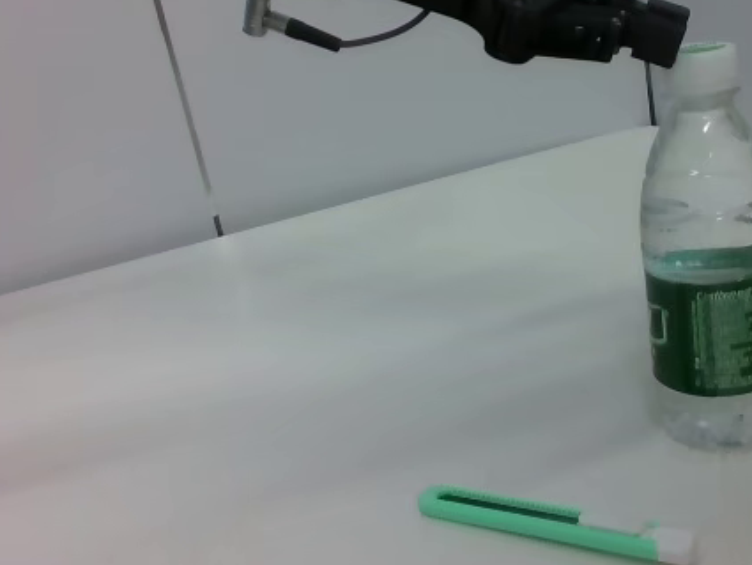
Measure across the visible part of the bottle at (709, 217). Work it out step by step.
Real span ≈ 18.1 cm
Endpoints: (700, 45), (721, 447)
Span in pixels = √((721 − 700)² + (447 − 45)²) = 403 px
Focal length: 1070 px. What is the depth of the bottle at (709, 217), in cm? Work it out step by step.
Depth = focal length × real span ÷ span in pixels = 1070 × 18.1 ÷ 403 = 48.1 cm
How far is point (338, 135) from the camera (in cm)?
90.4
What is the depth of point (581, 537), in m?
0.431
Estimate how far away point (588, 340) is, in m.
0.610
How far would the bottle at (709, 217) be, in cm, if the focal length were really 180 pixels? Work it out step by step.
Depth = focal length × real span ÷ span in pixels = 180 × 18.1 ÷ 403 = 8.1 cm
